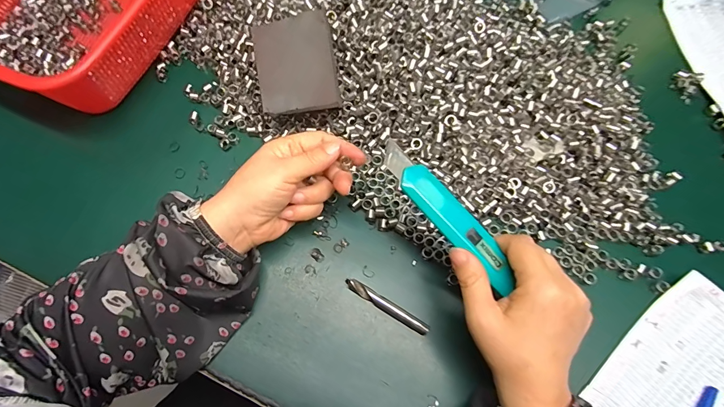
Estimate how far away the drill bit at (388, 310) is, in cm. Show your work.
Edges: (345, 280), (428, 332)
True size parallel to the image plane ~ 8.5 cm
Apparent size = sqrt((428 - 345)**2 + (332 - 280)**2) = 98 px
Focal length ~ 360 px
Depth = focal length * true size / apparent size = 360 * 8.5 / 98 = 31.2 cm
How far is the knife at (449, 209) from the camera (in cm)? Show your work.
Edges: (385, 147), (514, 289)
True size parallel to the image plane ~ 13.6 cm
Apparent size = sqrt((514 - 385)**2 + (289 - 147)**2) = 192 px
Depth = focal length * true size / apparent size = 360 * 13.6 / 192 = 25.5 cm
